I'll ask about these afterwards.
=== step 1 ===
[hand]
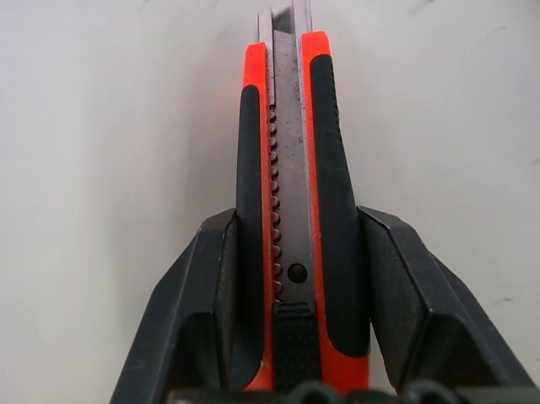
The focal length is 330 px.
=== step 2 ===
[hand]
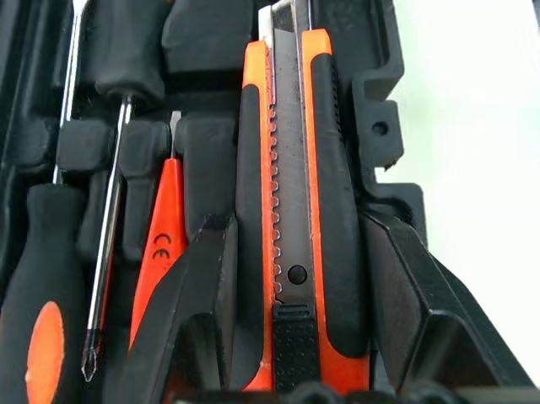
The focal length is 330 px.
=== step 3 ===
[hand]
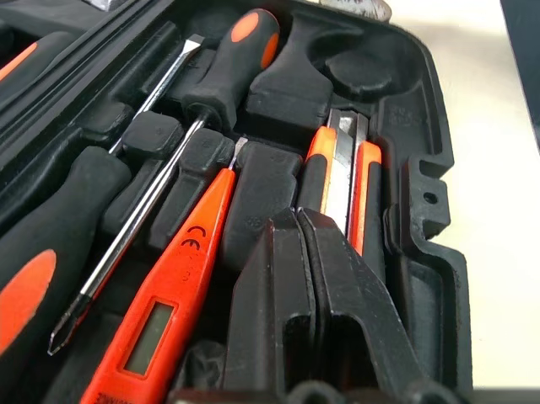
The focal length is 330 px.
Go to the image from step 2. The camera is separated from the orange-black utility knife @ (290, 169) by 107 mm.
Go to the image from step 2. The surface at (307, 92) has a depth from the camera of 110 mm.
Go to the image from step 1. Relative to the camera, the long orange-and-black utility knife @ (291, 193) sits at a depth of 94 mm.
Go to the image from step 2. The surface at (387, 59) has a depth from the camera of 106 mm.
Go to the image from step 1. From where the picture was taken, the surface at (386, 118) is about 106 mm away.
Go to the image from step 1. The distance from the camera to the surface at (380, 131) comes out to 104 mm.
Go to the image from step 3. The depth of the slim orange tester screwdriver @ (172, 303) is 85 mm.
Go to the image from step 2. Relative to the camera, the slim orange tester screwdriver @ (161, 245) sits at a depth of 99 mm.
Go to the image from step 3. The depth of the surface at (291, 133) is 138 mm.
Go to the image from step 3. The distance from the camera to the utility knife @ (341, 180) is 121 mm.
